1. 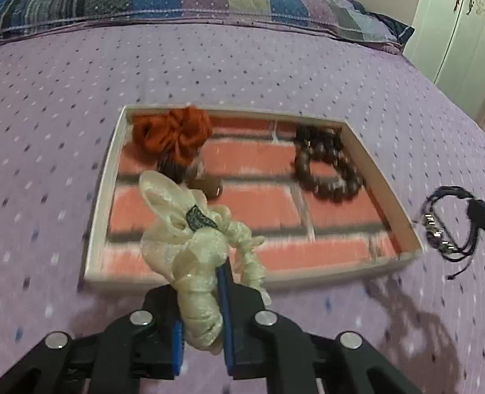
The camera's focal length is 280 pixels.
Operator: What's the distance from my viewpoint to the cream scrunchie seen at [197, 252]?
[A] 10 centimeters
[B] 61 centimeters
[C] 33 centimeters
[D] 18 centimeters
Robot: [A]
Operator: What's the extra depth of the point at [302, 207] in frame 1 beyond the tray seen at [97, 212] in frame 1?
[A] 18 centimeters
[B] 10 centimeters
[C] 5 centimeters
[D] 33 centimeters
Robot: [B]
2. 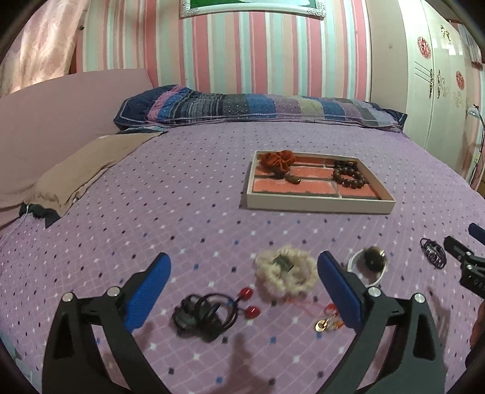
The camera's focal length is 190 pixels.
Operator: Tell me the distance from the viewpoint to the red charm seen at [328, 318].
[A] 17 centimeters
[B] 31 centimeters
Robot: [A]
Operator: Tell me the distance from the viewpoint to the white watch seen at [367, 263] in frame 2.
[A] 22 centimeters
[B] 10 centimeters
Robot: [A]
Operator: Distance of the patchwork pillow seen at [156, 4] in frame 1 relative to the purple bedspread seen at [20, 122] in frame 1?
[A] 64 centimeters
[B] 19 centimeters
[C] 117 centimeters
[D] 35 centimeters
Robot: [A]
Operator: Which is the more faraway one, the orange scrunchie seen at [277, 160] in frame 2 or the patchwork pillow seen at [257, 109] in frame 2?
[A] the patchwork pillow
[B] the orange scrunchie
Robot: [A]
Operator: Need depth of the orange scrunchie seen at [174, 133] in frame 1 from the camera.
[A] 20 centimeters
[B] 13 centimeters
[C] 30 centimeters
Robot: [C]
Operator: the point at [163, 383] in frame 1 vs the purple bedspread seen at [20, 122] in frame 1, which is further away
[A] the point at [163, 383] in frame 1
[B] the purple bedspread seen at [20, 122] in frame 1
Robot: [B]
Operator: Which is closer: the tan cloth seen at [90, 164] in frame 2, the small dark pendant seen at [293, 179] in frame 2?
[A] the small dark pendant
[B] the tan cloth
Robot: [A]
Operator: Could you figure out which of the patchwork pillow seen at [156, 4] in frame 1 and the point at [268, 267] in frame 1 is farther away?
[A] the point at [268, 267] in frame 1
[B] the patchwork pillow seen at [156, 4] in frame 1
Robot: [B]
